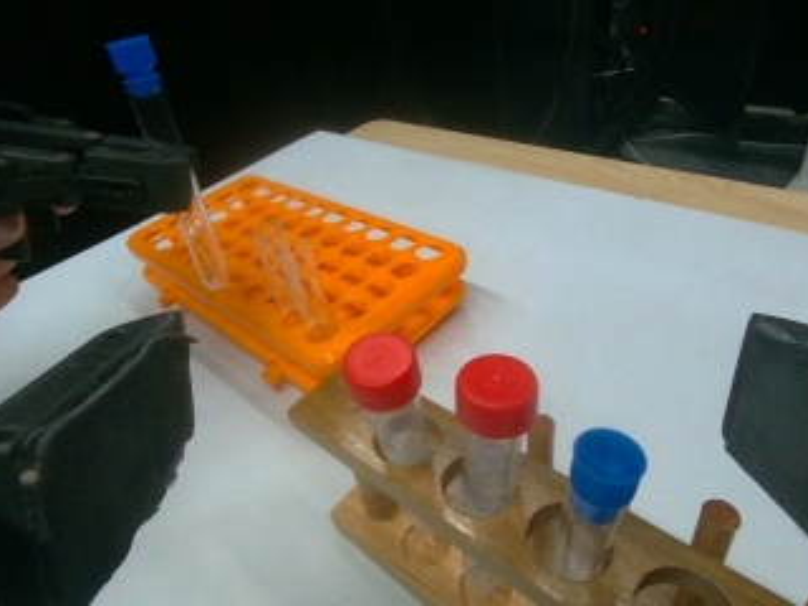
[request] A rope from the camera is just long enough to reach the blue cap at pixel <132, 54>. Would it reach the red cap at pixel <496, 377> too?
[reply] yes
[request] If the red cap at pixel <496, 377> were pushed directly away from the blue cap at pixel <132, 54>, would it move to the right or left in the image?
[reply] right
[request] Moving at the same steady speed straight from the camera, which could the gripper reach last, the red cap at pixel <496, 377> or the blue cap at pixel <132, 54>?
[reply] the blue cap
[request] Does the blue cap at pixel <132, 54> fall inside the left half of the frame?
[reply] yes
